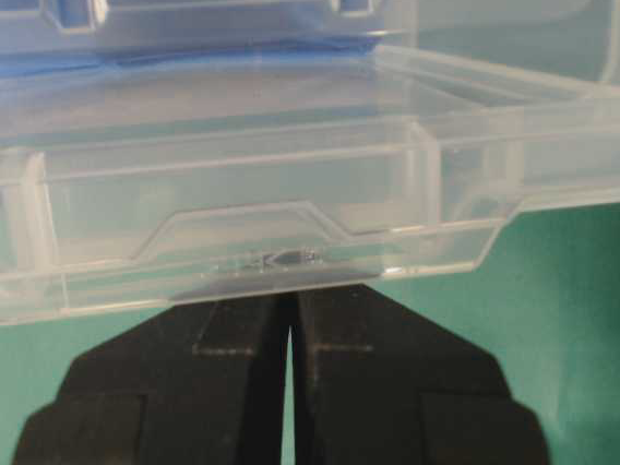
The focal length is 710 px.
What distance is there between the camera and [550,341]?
0.35 metres

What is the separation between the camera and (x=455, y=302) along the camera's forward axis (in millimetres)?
330

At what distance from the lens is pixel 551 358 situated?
35.0 cm

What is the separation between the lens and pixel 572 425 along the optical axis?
1.187 ft

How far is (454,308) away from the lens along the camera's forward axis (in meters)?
0.33

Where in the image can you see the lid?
[221,200]

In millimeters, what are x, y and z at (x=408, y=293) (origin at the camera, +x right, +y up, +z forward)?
(45, -28, 327)

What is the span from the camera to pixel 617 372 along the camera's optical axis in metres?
0.36

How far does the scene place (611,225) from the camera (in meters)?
0.33

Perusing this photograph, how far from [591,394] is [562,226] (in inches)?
3.69

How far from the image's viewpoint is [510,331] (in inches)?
13.39

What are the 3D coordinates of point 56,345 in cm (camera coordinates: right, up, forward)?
(-10.7, -4.7, 29.5)
